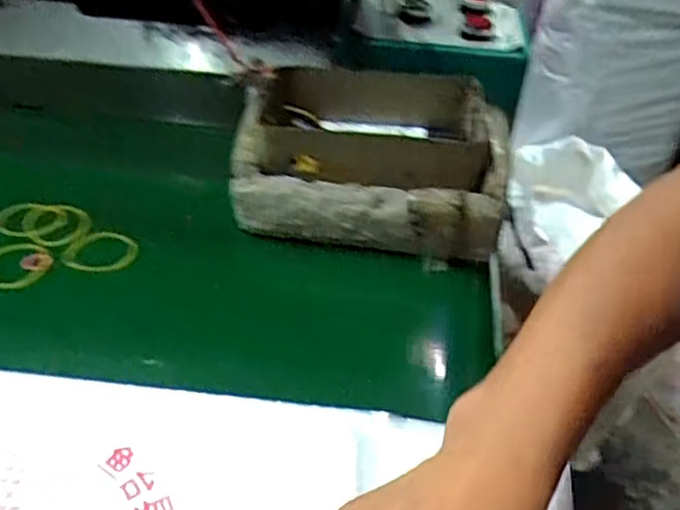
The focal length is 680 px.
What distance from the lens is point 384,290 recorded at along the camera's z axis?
508 mm

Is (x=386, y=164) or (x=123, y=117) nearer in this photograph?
(x=386, y=164)

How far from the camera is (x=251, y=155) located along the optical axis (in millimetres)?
496

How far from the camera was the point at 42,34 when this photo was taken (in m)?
0.618

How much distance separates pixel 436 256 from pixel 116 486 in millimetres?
255

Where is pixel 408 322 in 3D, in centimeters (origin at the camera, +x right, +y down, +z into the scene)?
(5.3, 5.2, 51.8)

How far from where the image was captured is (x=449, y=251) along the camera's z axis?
0.485 m

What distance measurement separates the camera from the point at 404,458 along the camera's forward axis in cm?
35.9

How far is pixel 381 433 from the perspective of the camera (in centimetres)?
36.8

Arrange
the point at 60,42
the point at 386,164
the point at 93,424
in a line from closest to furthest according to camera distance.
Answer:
the point at 93,424, the point at 386,164, the point at 60,42

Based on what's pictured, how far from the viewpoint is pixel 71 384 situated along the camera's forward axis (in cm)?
38.2

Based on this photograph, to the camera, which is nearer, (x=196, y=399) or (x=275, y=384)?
(x=196, y=399)

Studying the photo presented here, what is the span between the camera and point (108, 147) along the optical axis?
2.118 ft

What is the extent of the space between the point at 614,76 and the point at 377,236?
44.74 inches

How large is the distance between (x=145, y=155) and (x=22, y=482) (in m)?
0.367

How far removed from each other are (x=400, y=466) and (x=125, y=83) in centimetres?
42.2

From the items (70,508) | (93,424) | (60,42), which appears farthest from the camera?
(60,42)

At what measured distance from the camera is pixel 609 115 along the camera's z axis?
144.4 cm

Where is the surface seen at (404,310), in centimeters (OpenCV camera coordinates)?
(4.9, 4.2, 51.2)

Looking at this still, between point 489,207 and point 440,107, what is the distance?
0.120 m

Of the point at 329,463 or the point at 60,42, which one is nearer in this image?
the point at 329,463

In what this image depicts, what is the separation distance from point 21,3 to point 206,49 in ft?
0.549

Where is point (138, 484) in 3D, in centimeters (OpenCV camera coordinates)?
(-10.1, 11.6, 34.8)
